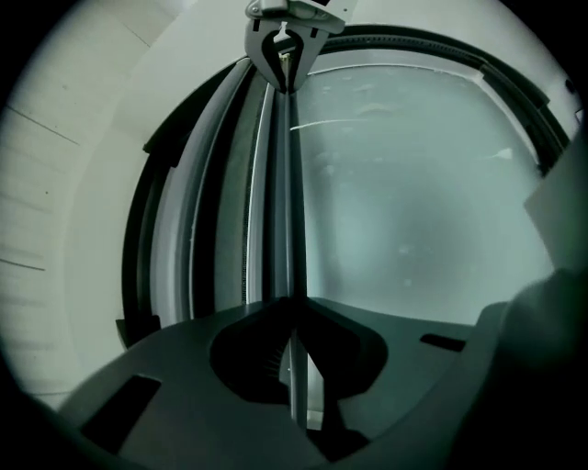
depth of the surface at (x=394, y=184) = 15.2 cm
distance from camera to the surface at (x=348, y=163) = 16.2 cm
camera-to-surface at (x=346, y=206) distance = 15.9 cm
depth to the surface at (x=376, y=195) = 15.3 cm
